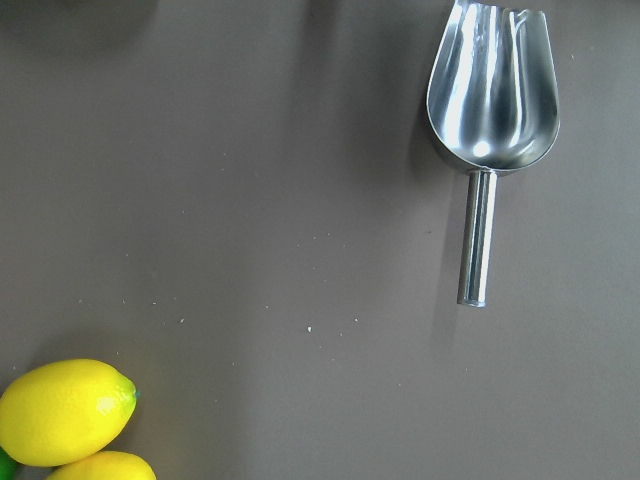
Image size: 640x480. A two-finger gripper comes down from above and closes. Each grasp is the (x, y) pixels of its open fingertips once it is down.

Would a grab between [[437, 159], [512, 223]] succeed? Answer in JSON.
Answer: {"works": false, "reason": "finger_hits_object"}

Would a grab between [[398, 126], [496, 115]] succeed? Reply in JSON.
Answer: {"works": false, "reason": "off_balance"}

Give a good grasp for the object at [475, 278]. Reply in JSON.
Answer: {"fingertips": [[439, 211], [498, 203]]}

